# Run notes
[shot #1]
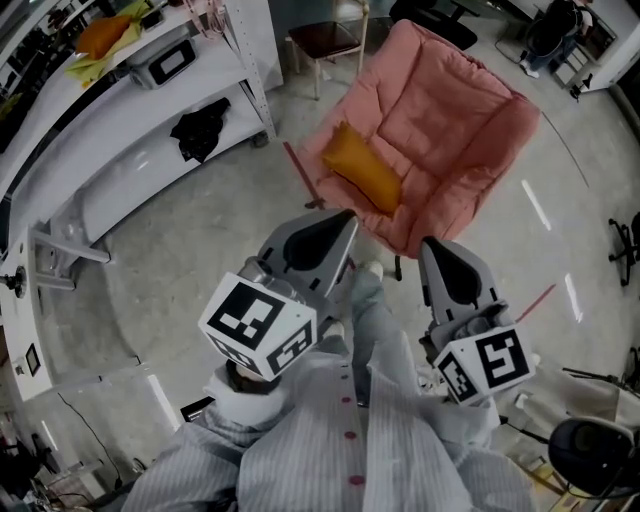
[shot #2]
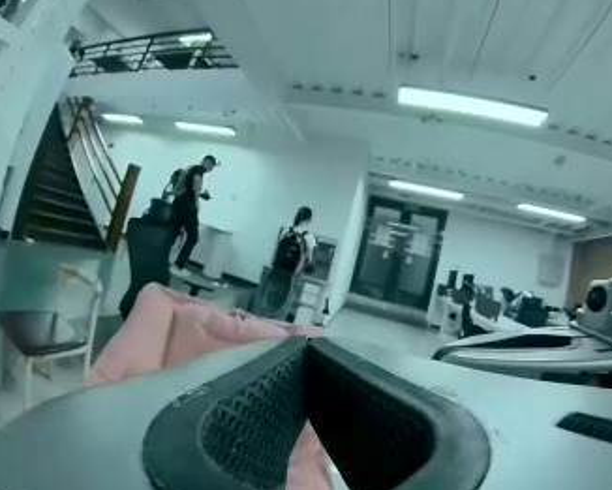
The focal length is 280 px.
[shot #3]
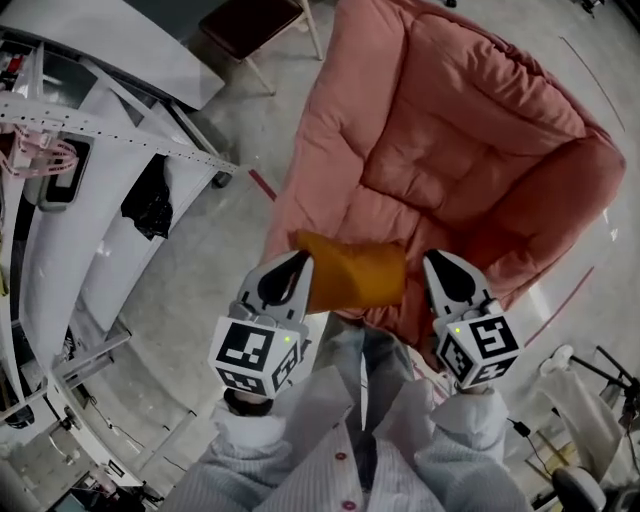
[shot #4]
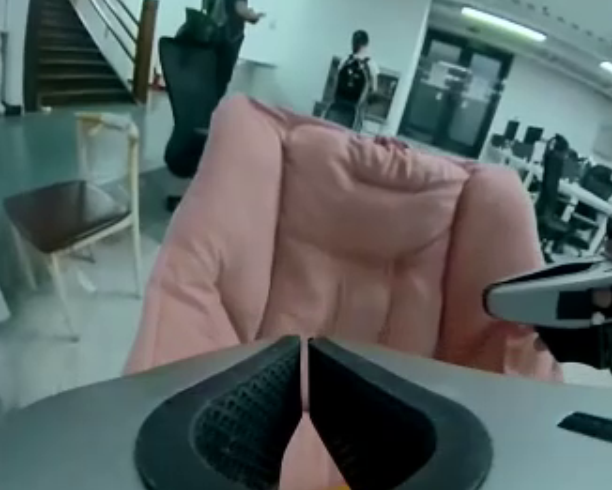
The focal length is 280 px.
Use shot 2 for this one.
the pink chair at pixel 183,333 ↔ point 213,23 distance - 2.2 m.
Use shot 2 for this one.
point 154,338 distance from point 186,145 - 4.5 m.
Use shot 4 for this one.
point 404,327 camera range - 0.5 m.
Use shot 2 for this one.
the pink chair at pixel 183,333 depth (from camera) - 0.9 m.
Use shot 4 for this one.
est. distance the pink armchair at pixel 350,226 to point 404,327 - 0.2 m.
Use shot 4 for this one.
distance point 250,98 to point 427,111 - 4.4 m.
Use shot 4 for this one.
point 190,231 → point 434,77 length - 4.7 m.
